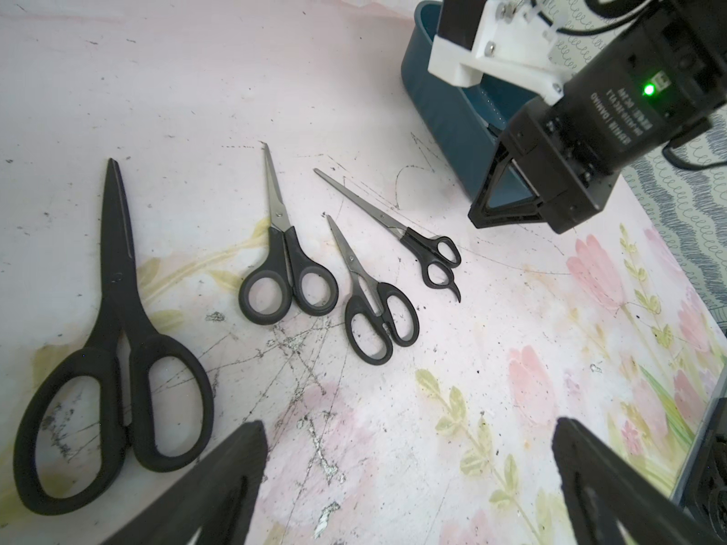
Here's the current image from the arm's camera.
- the small scissors at 271,269 lateral position vs fingertips (millimeters): left 93
- the black scissors at 92,362 depth estimate (millimeters): 150
- left/right shift for the black scissors at 92,362 (millimeters): left 155
- gripper advance to level with the small scissors at 271,269 (millimeters): 121
